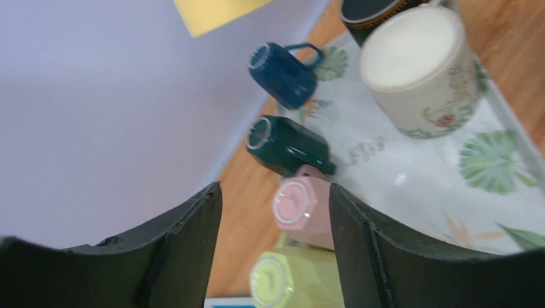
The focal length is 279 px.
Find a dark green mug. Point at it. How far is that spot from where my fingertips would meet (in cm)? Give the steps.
Where the fingertips would meet: at (275, 189), depth ≈ 14.9 cm
Dark green mug: at (286, 145), depth ≈ 37.0 cm
Forward = object depth − fingertip depth = 37.0 − 14.9 = 22.1 cm
Right of the fingertips ≈ 1.3 cm
Down from the fingertips ≈ -3.3 cm
Distance = √(forward² + right² + down²) = √(22.1² + 1.3² + (-3.3)²) = 22.4 cm
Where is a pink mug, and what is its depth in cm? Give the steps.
Position in the image: (298, 208)
Opposite edges: (300, 176), (304, 242)
Apparent span = √((304 − 300)² + (242 − 176)²) = 66 px
Physical span ≈ 7.2 cm
Distance from the camera = focal length × physical span / apparent span = 279 × 7.2 / 66 = 30.4 cm
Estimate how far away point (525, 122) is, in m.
0.285
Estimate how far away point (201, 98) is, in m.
0.554
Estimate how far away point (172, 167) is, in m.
0.583
